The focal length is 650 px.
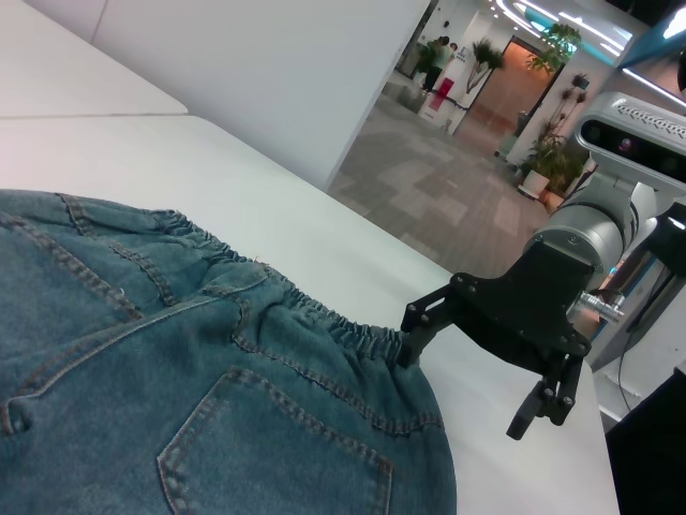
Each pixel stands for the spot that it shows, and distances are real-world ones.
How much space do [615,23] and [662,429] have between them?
4.82m

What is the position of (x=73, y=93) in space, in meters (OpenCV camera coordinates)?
(-0.287, -0.183, 0.721)

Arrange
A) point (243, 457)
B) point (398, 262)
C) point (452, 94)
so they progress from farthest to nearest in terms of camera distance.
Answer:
point (452, 94) → point (398, 262) → point (243, 457)

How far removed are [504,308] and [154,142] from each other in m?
0.47

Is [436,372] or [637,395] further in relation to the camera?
[637,395]

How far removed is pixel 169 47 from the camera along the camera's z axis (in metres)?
0.91

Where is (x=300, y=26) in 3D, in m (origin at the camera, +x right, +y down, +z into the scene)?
(-0.046, -0.305, 0.853)

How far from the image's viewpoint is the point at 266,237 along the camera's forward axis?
2.088 ft

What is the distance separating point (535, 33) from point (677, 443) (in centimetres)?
472.1

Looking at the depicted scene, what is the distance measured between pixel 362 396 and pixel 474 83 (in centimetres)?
518.1

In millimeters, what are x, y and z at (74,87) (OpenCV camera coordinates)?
(-295, -196, 744)

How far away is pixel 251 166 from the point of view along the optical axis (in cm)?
81.1

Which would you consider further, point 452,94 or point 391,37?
point 452,94

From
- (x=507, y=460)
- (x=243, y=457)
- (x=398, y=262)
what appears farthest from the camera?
(x=398, y=262)

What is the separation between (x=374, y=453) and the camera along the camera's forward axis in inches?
15.70

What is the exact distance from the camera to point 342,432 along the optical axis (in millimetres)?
396

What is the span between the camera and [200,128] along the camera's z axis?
84.8 cm

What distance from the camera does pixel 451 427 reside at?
19.49 inches

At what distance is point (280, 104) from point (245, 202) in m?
0.24

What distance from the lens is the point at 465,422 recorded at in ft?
1.68

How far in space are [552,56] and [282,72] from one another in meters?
4.89

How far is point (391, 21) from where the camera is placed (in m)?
0.82

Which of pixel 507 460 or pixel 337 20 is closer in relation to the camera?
pixel 507 460
